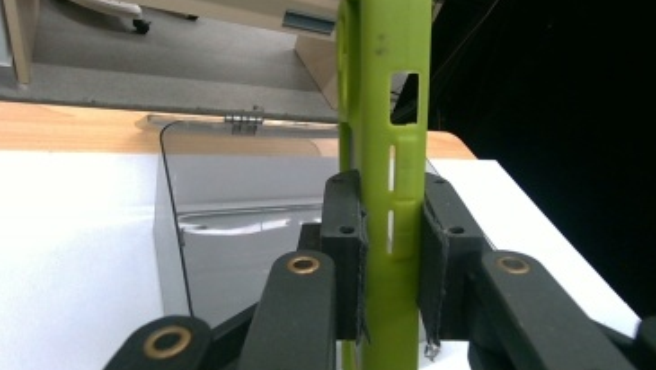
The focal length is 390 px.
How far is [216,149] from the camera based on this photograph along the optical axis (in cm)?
31.4

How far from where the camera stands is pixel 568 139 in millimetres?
1267

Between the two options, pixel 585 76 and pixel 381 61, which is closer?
pixel 381 61

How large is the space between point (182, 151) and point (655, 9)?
1.342 metres

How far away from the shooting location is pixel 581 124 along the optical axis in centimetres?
122.6

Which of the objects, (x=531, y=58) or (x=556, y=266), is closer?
(x=556, y=266)

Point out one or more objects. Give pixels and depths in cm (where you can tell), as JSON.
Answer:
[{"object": "box", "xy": [236, 236], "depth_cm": 35.0}, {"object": "case", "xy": [387, 101]}]

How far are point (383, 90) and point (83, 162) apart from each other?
350 millimetres

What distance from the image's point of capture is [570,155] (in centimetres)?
125.9

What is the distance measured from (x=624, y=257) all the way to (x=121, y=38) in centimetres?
202.8

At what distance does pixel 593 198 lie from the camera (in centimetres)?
119.4

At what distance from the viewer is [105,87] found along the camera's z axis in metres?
1.417

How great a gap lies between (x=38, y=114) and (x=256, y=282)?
0.940ft

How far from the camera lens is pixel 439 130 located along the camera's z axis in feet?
5.367

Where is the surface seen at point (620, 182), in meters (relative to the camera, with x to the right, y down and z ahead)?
(0.881, -0.008, 1.123)

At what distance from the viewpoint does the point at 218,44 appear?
193.4cm

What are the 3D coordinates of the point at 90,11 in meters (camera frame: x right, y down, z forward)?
(-1.040, -0.763, 1.742)

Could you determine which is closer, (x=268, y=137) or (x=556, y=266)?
(x=268, y=137)
